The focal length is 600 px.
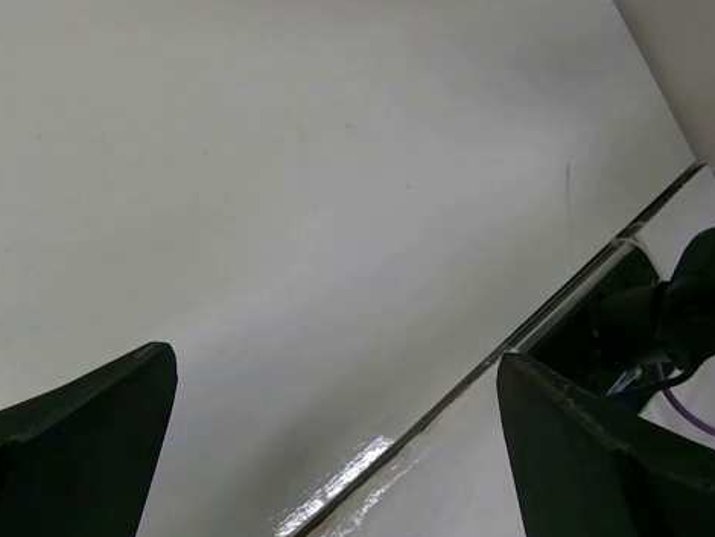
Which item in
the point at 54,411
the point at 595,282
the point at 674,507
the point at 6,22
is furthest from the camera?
the point at 595,282

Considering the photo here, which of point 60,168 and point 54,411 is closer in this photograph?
point 54,411

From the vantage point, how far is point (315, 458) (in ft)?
1.141

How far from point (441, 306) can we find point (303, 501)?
16.6cm

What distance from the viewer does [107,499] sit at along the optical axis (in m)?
0.110

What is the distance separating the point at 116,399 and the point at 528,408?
8.2 cm

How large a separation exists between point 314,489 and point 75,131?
24.0 cm

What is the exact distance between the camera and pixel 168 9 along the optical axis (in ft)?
1.220

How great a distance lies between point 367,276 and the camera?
0.400 m

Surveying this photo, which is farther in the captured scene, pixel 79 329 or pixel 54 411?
pixel 79 329

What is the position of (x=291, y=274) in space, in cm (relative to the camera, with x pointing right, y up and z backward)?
(-4.1, -0.4, -37.1)

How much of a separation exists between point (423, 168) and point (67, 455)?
1.260 ft

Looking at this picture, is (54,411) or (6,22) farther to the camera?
(6,22)

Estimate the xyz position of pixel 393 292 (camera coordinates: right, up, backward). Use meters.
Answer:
(0.024, -0.017, -0.408)

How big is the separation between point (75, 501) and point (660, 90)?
2.419ft

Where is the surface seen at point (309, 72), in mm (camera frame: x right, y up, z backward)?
(-33, 135, -418)

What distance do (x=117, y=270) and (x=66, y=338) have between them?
4.4 centimetres

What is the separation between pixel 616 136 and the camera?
1.973ft

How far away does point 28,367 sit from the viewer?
0.283 m

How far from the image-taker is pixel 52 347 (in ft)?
0.955

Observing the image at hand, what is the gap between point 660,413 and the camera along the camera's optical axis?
528mm

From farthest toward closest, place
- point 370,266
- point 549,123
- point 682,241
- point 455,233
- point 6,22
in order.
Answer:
point 682,241 → point 549,123 → point 455,233 → point 370,266 → point 6,22

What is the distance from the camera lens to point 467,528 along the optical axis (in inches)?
15.24
